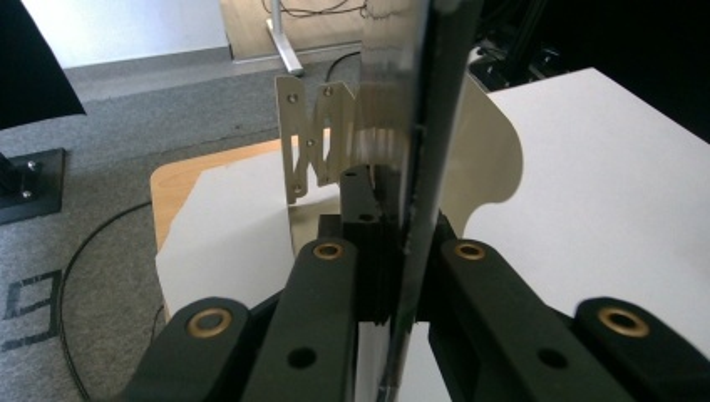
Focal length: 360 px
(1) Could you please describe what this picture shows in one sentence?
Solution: The picture shows a black gripper with a thin, upright panel between its jaws, in front of a beige object with riveted strips on a white-covered table, with a grey floor and a dark cable in the background.
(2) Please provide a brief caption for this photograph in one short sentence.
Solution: A black robotic gripper is positioned over a table covered with white sheets.
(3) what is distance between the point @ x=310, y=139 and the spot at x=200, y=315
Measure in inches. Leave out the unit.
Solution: 12.1
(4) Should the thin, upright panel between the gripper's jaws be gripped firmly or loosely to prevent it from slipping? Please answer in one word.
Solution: Firmly
